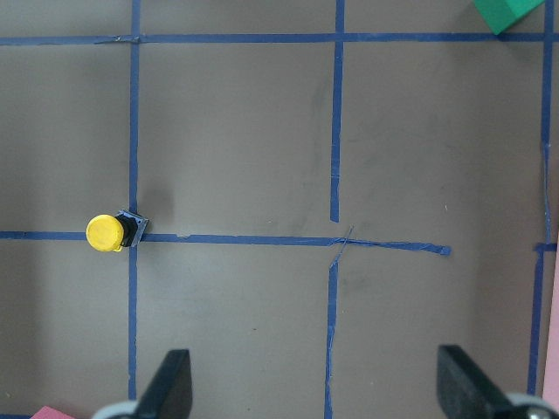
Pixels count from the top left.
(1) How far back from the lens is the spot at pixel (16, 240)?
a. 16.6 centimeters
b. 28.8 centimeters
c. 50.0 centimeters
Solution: c
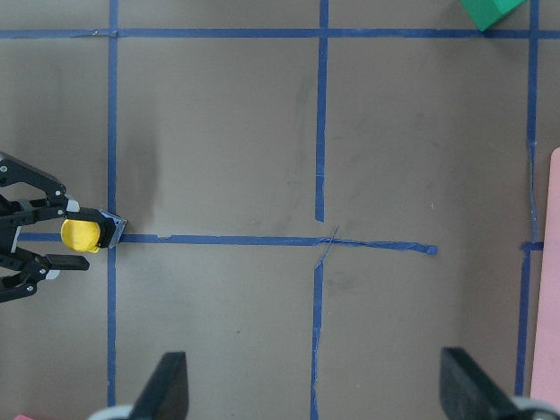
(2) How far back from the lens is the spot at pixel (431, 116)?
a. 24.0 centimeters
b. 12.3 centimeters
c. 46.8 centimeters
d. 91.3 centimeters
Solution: c
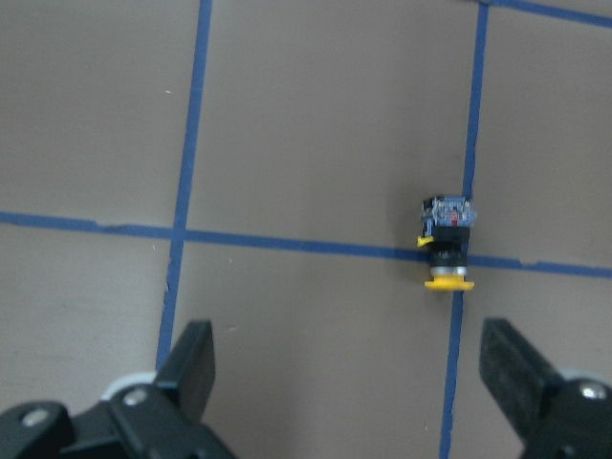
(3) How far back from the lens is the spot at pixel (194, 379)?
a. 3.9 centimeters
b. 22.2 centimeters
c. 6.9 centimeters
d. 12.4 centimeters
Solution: d
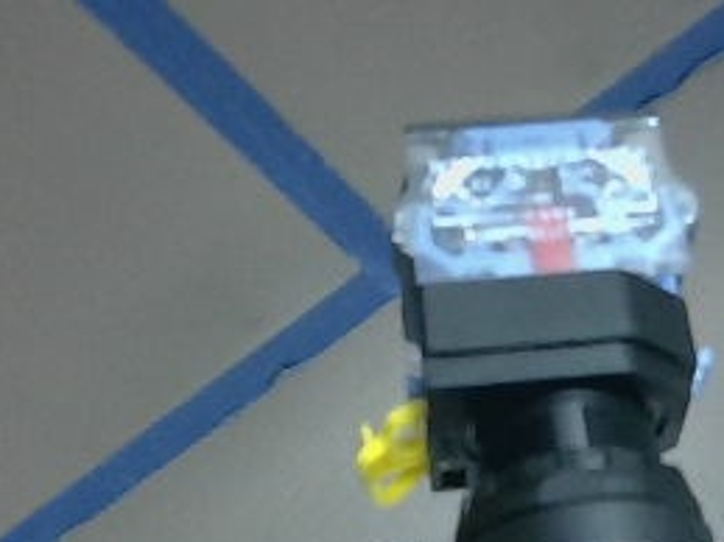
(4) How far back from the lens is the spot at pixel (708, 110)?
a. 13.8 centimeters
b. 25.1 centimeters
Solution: b
